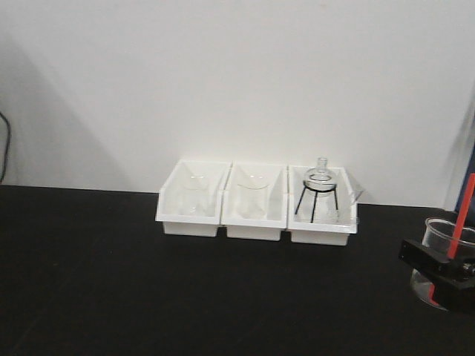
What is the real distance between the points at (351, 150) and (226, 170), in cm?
35.1
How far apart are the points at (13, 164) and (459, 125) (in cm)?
128.3
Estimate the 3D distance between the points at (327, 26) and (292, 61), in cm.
11.3
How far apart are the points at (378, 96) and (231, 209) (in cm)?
47.5
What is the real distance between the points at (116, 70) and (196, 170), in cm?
34.8
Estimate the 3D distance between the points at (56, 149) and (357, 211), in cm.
88.8
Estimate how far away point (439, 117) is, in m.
0.938
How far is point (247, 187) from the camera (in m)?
1.052
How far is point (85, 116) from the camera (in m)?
1.057
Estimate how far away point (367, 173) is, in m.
1.025
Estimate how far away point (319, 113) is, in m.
0.966
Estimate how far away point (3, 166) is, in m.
1.145
